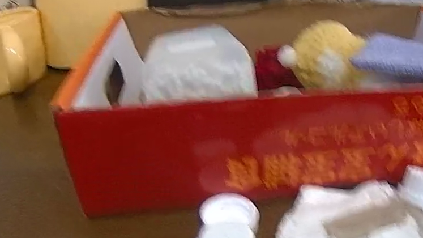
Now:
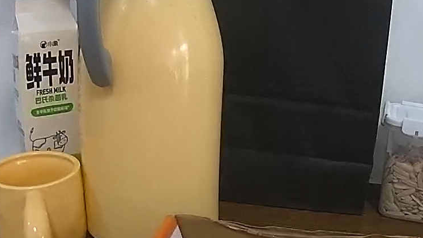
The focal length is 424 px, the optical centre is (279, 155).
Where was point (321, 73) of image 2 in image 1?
out of view
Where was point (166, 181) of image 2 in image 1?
[107, 2]
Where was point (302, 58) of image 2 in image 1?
out of view
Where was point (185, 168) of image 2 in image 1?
out of view
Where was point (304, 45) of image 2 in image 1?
out of view
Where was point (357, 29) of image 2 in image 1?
out of view
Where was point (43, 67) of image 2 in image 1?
out of view
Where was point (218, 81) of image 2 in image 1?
out of view
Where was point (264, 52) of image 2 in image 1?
out of view
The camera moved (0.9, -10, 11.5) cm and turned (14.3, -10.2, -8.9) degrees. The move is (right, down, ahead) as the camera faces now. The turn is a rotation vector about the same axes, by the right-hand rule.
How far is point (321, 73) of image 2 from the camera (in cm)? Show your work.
Same point in image 1: out of view, so can't triangulate
Estimated depth ≈ 46.1 cm
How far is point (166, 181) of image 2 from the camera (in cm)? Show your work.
Same point in image 1: (107, 2)
Lens distortion: too large to triangulate
Estimated depth ≈ 36.0 cm
